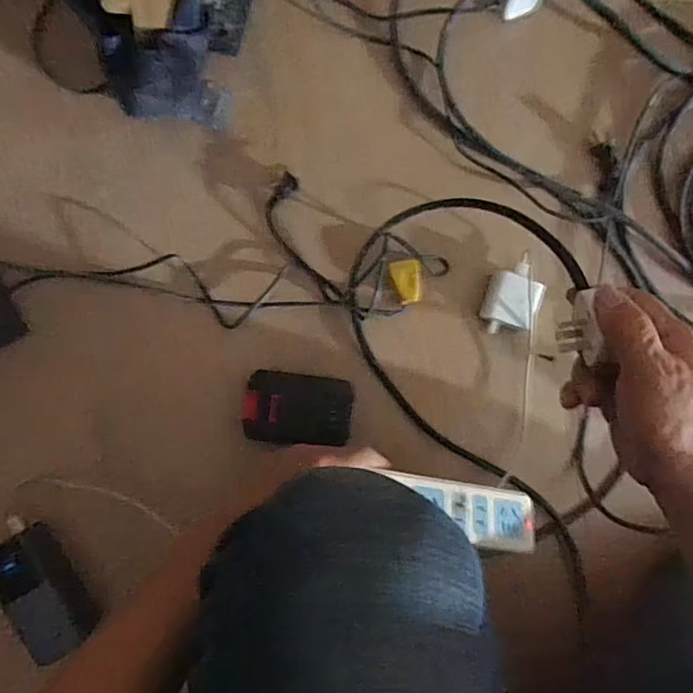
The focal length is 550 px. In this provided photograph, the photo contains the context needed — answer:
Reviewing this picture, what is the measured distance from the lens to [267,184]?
0.639 m

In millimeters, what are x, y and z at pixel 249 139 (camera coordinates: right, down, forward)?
(-113, -242, 642)

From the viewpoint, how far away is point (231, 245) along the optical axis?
0.629 m

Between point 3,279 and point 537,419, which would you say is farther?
point 537,419

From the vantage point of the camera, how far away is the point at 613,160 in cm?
65.7

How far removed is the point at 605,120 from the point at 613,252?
16.3 centimetres

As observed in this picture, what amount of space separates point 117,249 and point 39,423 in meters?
0.211

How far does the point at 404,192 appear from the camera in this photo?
65.9cm

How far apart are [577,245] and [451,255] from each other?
158 millimetres

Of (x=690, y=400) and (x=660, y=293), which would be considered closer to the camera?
(x=690, y=400)

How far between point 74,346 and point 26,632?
29.9 cm

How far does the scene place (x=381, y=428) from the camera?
2.083ft

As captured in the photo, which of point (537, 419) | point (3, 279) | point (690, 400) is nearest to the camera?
point (690, 400)

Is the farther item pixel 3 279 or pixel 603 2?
pixel 603 2

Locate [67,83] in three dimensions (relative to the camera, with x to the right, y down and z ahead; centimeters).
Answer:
(-32.3, -30.5, 63.7)

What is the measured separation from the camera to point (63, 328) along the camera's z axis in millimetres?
621

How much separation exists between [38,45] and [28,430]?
442mm

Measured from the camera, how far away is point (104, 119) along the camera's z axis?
25.08 inches

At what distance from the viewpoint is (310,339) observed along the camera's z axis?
2.061 feet

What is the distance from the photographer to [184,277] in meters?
0.625

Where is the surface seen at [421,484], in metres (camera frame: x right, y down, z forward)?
(0.066, 0.123, 0.488)

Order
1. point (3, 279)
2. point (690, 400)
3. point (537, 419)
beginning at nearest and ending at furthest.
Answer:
point (690, 400) < point (3, 279) < point (537, 419)

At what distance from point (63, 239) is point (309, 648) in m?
0.527
